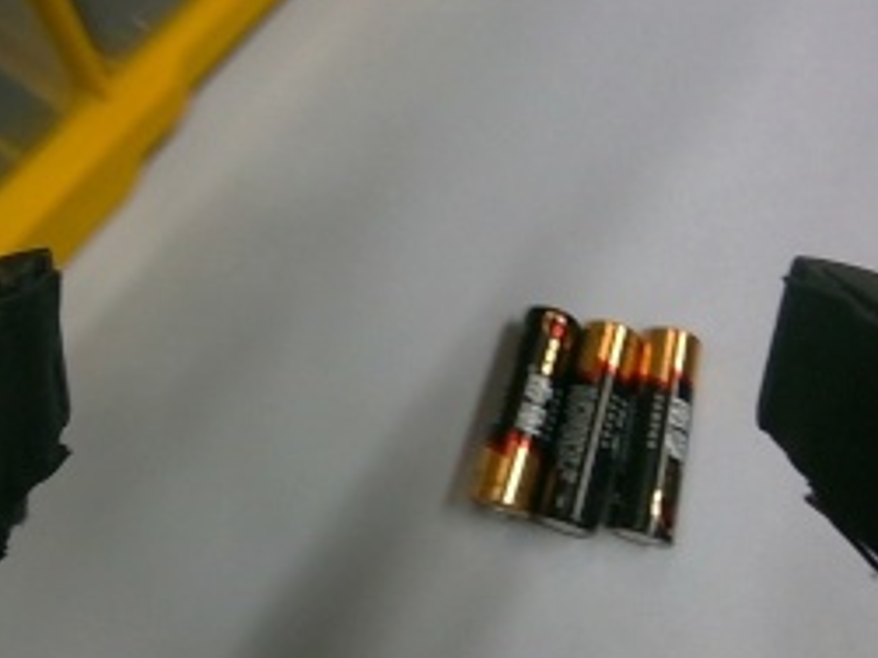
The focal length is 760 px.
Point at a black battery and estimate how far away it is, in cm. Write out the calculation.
Location: (582, 474)
Endpoints: (569, 529), (621, 322)
Apparent size = sqrt((621 - 569)**2 + (529 - 322)**2) = 213 px
True size ~ 5.0 cm
Depth = focal length * true size / apparent size = 760 * 5.0 / 213 = 17.8 cm
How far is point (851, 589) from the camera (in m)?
0.168
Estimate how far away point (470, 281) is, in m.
0.201
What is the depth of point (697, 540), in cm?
17.3
